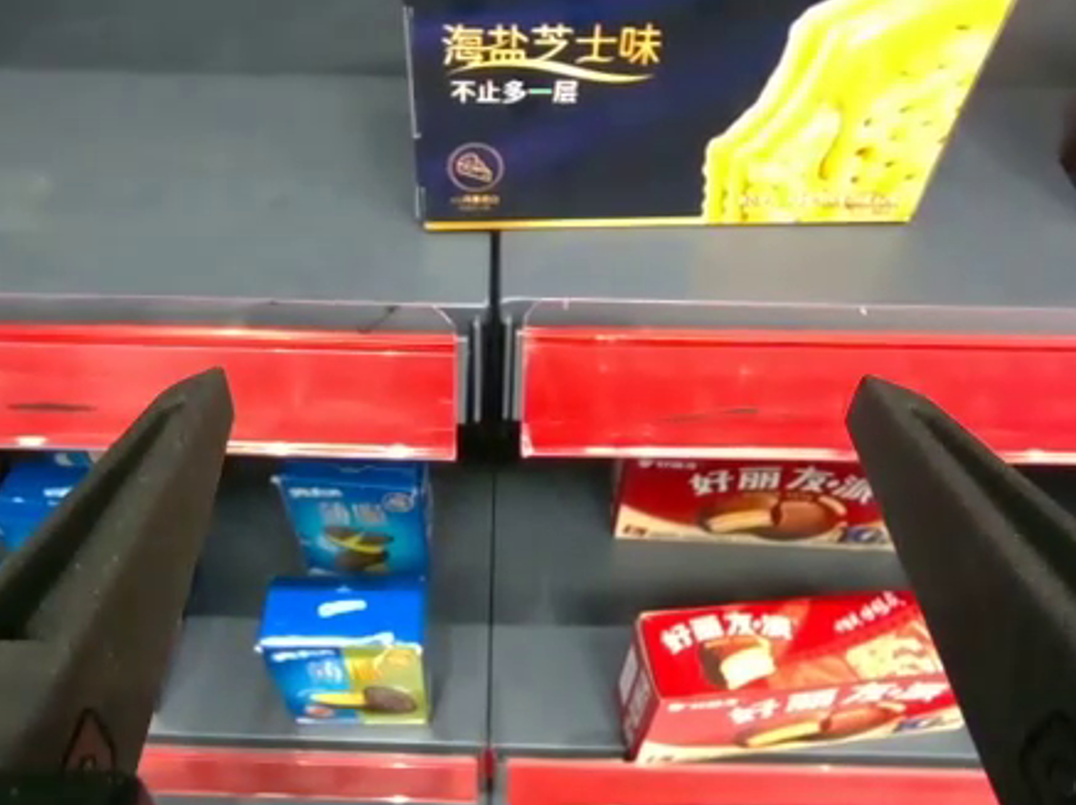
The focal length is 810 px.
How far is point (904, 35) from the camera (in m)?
0.23
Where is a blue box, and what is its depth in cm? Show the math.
Location: (358, 510)
Edges: (288, 517), (426, 520)
Apparent size = √((426 - 288)² + (520 - 517)²) = 138 px
Physical size ≈ 10.3 cm
Distance from the camera = focal length · physical size / apparent size = 810 · 10.3 / 138 = 60.5 cm
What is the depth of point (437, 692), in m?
0.60
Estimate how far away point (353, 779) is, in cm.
59.3
